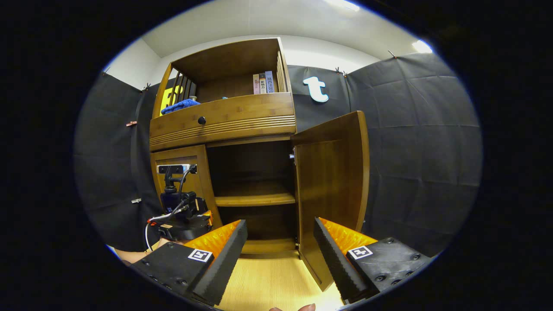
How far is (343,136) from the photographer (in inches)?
6.19

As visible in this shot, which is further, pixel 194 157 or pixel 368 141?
pixel 194 157

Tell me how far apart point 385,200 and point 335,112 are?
869mm

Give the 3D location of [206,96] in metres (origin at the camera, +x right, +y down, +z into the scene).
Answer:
(-0.472, -0.472, 0.741)

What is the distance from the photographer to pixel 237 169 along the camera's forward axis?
813 mm

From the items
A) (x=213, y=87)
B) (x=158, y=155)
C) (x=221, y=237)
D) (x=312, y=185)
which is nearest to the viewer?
(x=221, y=237)

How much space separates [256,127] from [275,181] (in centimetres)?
40.9

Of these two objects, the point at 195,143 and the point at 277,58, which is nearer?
the point at 195,143

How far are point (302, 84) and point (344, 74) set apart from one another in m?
0.538

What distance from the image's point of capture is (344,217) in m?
0.162

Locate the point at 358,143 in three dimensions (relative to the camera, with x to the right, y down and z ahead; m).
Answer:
(0.086, -0.019, 0.129)

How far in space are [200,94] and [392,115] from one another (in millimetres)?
1319

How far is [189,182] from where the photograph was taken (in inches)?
15.59

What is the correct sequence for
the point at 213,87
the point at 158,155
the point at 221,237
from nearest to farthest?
the point at 221,237, the point at 158,155, the point at 213,87

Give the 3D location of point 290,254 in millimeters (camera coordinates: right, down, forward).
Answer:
(60, 518, 513)

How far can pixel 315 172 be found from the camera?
0.882 ft

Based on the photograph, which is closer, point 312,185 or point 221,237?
point 221,237

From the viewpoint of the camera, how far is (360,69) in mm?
837

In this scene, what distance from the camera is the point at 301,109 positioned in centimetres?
95.5

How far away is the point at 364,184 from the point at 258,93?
66.3 centimetres

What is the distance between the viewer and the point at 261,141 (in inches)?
16.42

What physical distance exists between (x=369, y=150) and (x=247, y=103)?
1.248 ft

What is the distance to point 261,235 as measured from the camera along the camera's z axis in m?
0.607
